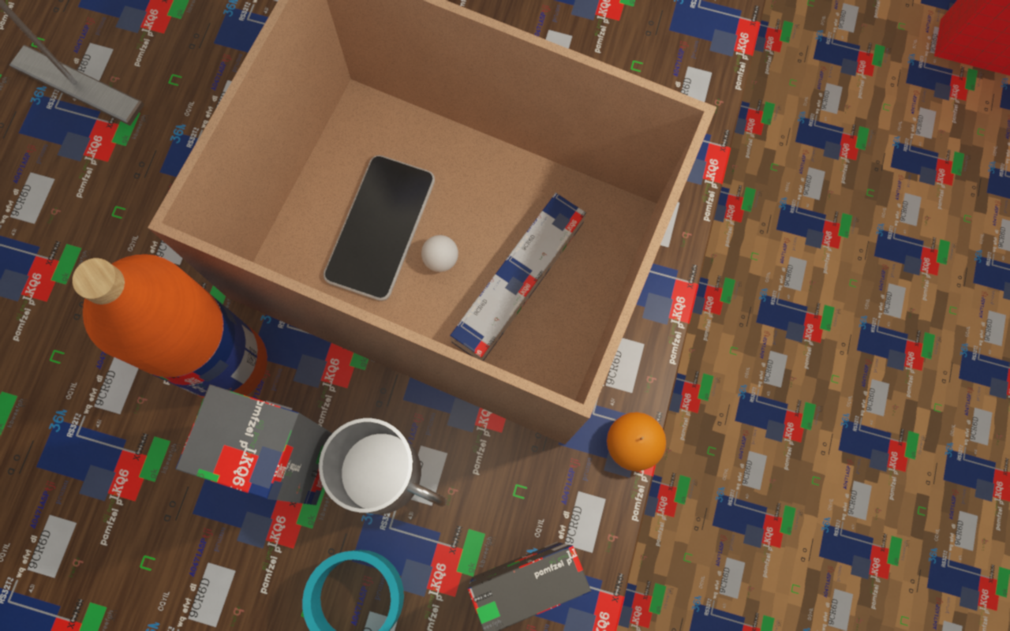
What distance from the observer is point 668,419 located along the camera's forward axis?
5.318 feet

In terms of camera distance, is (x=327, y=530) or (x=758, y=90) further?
(x=758, y=90)

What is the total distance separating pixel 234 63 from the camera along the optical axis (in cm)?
98.8

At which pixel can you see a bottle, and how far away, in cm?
[168,325], 65.7 cm

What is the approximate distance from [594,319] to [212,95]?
0.512 metres

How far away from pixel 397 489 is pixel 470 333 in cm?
17.8

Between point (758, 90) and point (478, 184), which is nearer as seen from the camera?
point (478, 184)

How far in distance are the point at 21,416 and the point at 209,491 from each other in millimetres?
217

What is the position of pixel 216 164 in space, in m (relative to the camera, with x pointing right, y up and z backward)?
(-0.259, 0.136, -0.756)

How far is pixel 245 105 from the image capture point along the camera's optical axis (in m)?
0.762

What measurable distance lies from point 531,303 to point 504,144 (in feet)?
0.626

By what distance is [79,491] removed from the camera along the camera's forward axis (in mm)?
865

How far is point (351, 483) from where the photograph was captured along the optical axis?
2.848 ft

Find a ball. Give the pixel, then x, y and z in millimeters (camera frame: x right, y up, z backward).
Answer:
(439, 253), at (-69, 66, -891)

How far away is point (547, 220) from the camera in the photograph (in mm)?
907

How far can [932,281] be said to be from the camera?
169.9 cm

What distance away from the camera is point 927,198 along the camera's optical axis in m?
1.744

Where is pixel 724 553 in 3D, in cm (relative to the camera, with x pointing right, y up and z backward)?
(40.8, -44.2, -156.2)

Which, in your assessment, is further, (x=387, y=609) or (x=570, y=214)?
(x=570, y=214)
